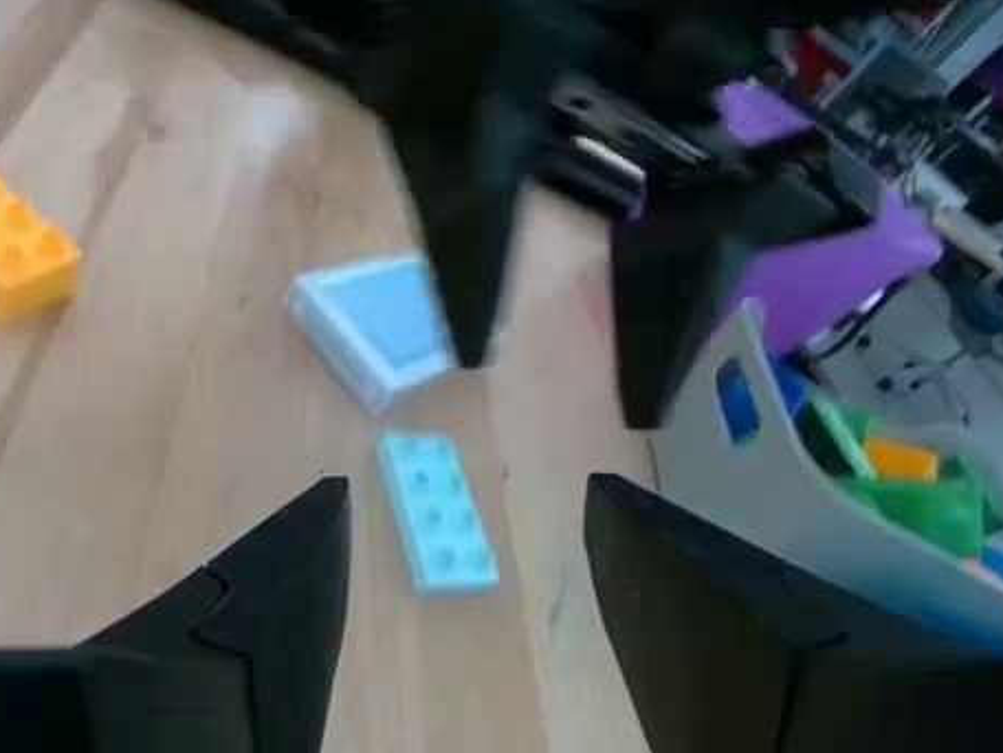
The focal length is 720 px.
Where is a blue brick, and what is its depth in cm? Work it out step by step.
Pixel: (449, 553)
Opposite edges: (415, 435), (460, 592)
Size in the image = √((460 − 415)² + (592 − 435)²) = 163 px
True size ≈ 6.5 cm
Distance from the camera = focal length × true size / size in the image = 720 × 6.5 / 163 = 28.7 cm
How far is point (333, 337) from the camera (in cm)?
29.3
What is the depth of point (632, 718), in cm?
26.1
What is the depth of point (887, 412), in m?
3.15
